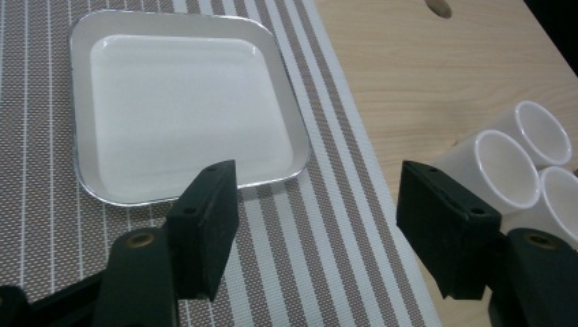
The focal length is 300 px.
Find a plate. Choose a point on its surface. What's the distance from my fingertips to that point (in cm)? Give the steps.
Where the fingertips would meet: pixel (314, 183), depth: about 11.4 cm
Plate: pixel (184, 102), depth: about 22.3 cm
Ahead = object depth - fingertip depth = 22.3 - 11.4 = 10.9 cm
Right of the fingertips: about -8.9 cm
Down from the fingertips: about -5.3 cm
Total distance = sqrt(ahead^2 + right^2 + down^2) = sqrt(10.9^2 + (-8.9)^2 + (-5.3)^2) = 15.0 cm
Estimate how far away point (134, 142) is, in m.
0.198
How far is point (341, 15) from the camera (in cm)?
33.5
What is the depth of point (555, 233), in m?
0.217
